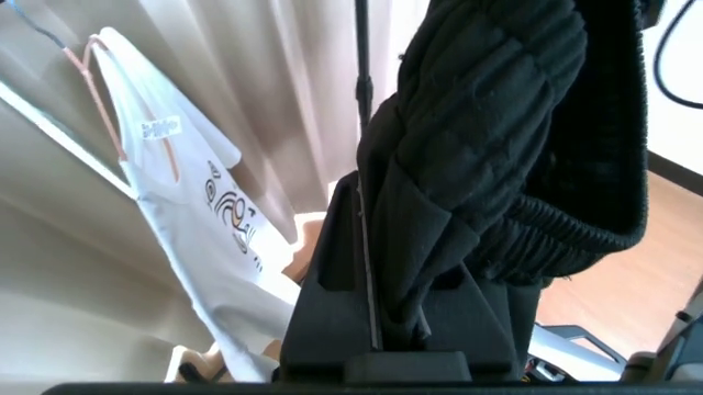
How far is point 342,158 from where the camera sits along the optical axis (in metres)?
1.322

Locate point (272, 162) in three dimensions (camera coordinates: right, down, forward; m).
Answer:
(-0.226, -0.097, 1.051)

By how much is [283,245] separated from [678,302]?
1286mm

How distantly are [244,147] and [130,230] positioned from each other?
287mm

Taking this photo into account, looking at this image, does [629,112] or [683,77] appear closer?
[629,112]

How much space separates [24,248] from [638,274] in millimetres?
1638

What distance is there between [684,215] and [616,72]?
156.1cm

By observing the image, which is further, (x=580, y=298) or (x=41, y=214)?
(x=580, y=298)

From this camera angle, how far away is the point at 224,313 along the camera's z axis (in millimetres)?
306

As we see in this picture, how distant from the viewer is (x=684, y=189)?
1.330 m

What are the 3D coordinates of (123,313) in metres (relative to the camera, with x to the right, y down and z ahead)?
(-0.500, 0.260, 0.782)

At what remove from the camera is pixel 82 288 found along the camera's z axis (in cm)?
65.5

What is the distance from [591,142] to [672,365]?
0.351 metres

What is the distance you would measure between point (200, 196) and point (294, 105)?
0.442 m

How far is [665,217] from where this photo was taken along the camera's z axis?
129.3 cm

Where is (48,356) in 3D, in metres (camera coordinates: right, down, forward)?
(-0.581, 0.310, 0.682)

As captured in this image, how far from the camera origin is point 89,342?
0.755 meters

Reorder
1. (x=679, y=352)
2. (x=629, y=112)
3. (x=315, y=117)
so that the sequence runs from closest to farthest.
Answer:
1. (x=629, y=112)
2. (x=679, y=352)
3. (x=315, y=117)

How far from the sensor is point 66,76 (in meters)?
0.435

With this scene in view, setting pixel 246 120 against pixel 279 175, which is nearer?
pixel 246 120

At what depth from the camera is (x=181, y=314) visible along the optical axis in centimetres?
99.1

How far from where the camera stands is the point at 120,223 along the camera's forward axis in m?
0.653

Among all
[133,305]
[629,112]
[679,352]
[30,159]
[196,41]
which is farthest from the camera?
[133,305]
